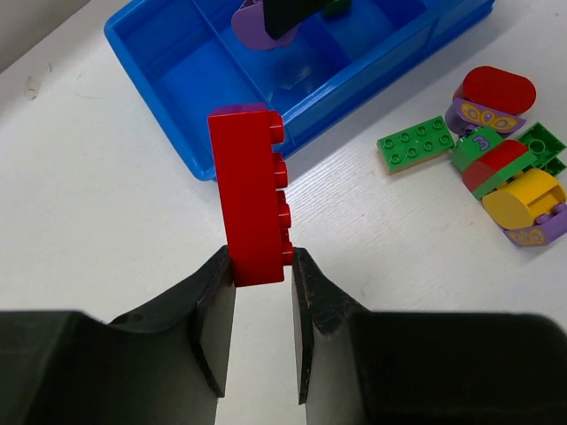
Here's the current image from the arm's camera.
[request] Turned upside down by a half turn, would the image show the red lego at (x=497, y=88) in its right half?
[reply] no
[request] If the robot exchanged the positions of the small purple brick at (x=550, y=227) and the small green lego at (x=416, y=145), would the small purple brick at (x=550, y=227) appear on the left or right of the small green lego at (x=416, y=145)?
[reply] left
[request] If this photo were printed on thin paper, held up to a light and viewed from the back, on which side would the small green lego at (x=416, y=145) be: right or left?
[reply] left
